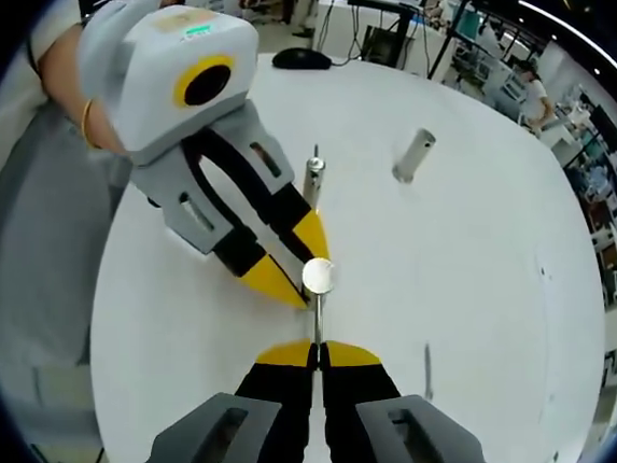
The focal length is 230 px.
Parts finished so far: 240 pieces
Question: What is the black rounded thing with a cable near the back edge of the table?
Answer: A computer mouse

Question: I want to know how far point 437,144 is from the camera.
Answer: 28.3 cm

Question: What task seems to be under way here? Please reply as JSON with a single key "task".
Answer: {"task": "handling small metal parts on a white table with two grippers"}

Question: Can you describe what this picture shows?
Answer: Two grippers with yellow tips, one of them held by a person, work with small metal parts on a white round-edged table in a busy indoor workspace.

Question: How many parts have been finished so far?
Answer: 240 pieces

